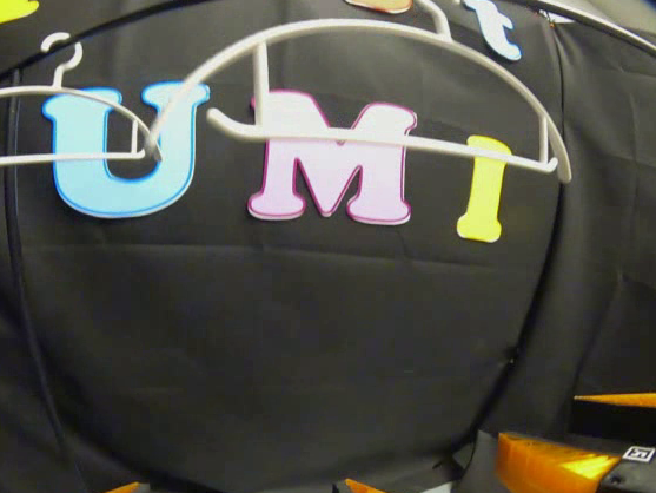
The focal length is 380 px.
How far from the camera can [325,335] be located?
0.780m

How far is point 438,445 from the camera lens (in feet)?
3.368

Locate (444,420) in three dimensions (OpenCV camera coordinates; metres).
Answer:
(0.384, 0.565, 0.996)

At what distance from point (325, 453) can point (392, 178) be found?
0.801m

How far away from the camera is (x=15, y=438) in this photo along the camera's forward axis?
1.998 feet

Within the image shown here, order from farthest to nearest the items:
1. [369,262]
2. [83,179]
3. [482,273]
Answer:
[482,273] → [369,262] → [83,179]

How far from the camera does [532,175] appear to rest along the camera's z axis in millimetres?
936

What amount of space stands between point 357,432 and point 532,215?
83.6 cm

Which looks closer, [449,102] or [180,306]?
[180,306]

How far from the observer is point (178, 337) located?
67.9 centimetres

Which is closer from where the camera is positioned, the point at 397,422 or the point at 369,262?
the point at 369,262

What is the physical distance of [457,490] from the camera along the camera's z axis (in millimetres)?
895

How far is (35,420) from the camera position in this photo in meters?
0.638

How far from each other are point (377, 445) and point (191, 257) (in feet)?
2.569

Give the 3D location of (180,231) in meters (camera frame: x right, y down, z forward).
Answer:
(-0.261, -0.036, 0.641)

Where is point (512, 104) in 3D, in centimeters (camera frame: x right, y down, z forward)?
(55.9, -48.9, 93.6)

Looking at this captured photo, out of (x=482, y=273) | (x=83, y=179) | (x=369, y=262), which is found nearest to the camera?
(x=83, y=179)

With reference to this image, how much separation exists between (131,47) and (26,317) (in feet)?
2.069

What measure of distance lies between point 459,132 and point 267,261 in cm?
60.8

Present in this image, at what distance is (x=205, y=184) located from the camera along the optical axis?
2.119ft

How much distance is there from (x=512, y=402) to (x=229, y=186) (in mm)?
1131

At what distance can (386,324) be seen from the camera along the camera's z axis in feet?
2.714

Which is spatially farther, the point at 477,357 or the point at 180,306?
the point at 477,357
